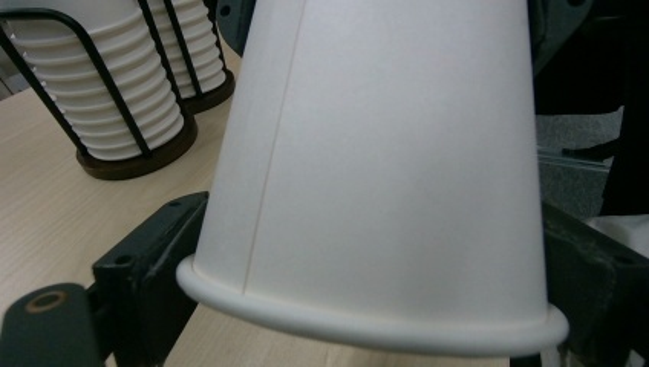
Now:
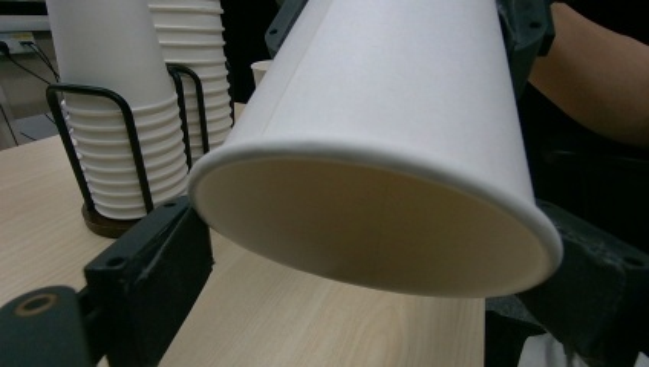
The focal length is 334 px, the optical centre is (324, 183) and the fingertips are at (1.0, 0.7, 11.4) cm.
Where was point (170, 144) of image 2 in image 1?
[147, 70]
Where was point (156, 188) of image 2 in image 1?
[144, 122]
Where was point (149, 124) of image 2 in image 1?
[115, 49]
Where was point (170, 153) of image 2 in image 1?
[150, 81]
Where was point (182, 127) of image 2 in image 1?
[158, 50]
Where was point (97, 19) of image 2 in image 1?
out of view
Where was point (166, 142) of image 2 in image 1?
[141, 69]
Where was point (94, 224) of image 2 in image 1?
[91, 168]
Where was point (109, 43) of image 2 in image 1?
out of view
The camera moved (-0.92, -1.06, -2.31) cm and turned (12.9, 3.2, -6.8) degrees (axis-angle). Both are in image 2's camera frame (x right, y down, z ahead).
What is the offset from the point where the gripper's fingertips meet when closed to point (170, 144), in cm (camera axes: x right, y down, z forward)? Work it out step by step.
Same point in image 1: (147, 70)
Lens distortion: small
With the camera's turn undone = (147, 70) rotated by (-12.9, -3.2, 6.8) degrees = (143, 127)
Disparity in x = 143 − 170 = -27 px
Pixels from centre = 143 − 324 = -181 px
Depth = (focal length × move right − pixels from centre × move ahead) / disparity = (334 × (-0.92) − (-181) × (-2.31)) / (-27) = (-307.28 − 418.11) / (-27) = -725.39 / (-27) = 26.9 cm
Right of the camera = (x − centre x) × depth / focal length = (170 − 324) × 26.9 / 334 = -12.4 cm
Down from the camera = (y − centre y) × depth / focal length = (144 − 183) × 26.9 / 334 = -3.1 cm
From the fingertips = (right, down, depth) − fingertips = (-12.4, -3.1, 26.9) − (1.0, 0.7, 11.4) = (-13.4, -3.8, 15.5) cm
Would the fingertips close on that exact spot? no
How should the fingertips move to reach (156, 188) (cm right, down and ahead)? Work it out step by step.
Same point in image 1: (144, 122)
Lens distortion: small
With the camera's turn undone = (144, 122) rotated by (-12.9, -3.2, 6.8) degrees = (128, 175)
Disparity in x = 128 − 156 = -28 px
Pixels from centre = 128 − 324 = -196 px
Depth = (focal length × move right − pixels from centre × move ahead) / disparity = (334 × (-0.92) − (-196) × (-2.31)) / (-28) = (-307.28 − 452.76) / (-28) = -760.04 / (-28) = 27.1 cm
Right of the camera ≈ -13.8 cm
Down from the camera ≈ 0.5 cm
From the fingertips = (right, down, depth) − fingertips = (-13.8, 0.5, 27.1) − (1.0, 0.7, 11.4) = (-14.8, -0.2, 15.7) cm
Would the fingertips close on that exact spot? no
